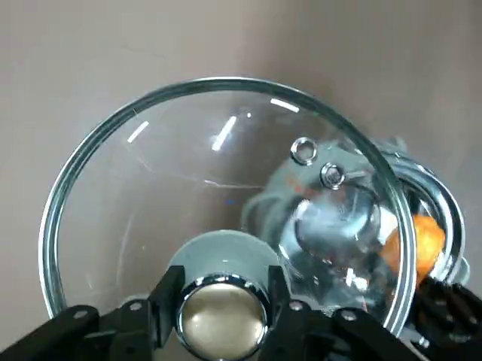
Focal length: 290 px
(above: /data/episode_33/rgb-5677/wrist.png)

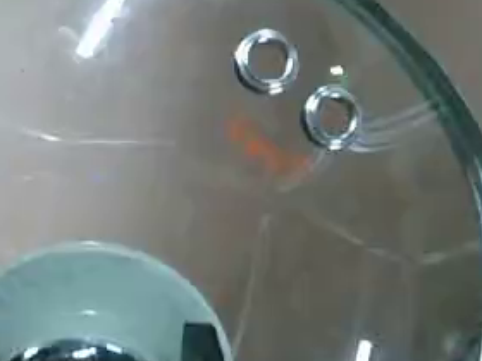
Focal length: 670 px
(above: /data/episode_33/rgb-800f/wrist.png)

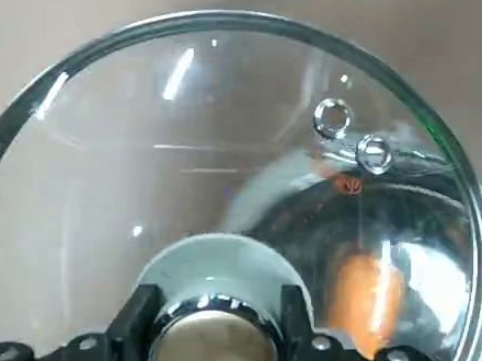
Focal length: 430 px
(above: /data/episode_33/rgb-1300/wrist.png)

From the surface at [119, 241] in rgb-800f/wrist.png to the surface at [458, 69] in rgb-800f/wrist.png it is 26.7 cm.
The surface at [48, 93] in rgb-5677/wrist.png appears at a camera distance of 41.1 cm.
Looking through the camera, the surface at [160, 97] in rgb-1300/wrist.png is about 19.9 cm away.
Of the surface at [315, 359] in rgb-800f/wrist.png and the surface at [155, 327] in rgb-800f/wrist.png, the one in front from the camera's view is the surface at [155, 327] in rgb-800f/wrist.png.
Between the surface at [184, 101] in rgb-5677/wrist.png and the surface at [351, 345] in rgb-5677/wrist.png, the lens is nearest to the surface at [351, 345] in rgb-5677/wrist.png.
